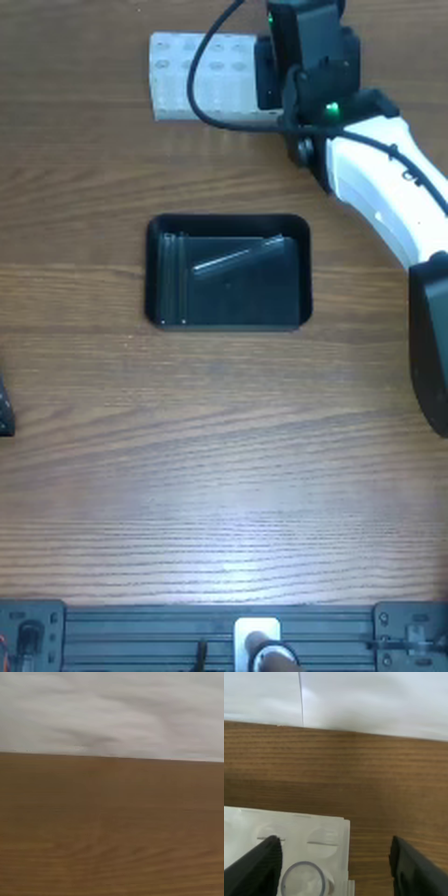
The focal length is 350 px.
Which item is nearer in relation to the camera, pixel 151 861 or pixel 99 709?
pixel 151 861

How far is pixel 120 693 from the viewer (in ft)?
1.934

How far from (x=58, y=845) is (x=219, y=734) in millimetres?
355

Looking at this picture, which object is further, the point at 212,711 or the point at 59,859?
the point at 212,711

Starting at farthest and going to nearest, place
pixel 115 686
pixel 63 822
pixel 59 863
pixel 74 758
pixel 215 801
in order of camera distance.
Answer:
pixel 74 758
pixel 115 686
pixel 215 801
pixel 63 822
pixel 59 863

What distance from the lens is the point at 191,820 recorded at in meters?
0.456

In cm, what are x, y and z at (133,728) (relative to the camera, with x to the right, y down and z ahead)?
(3.8, -9.7, 61.6)

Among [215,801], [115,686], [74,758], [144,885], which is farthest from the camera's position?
[74,758]

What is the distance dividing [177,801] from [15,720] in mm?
318

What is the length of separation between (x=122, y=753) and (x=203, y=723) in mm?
151

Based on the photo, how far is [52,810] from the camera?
475mm

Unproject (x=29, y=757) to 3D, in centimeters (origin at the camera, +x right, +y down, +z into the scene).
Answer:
(-14.3, -4.6, 62.9)

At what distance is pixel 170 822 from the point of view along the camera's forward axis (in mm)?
453

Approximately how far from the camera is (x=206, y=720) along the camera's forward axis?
59.9 cm

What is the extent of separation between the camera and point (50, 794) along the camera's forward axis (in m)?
0.515

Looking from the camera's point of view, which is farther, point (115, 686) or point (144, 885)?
point (115, 686)

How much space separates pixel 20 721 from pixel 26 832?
263 mm

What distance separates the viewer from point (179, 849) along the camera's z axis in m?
0.401

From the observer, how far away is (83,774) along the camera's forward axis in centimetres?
57.1

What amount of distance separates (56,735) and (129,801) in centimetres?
21.3

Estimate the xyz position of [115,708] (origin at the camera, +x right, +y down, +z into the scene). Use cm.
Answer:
(0.7, -12.7, 60.2)

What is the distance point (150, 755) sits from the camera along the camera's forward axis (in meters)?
0.637

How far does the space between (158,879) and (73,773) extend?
268 mm
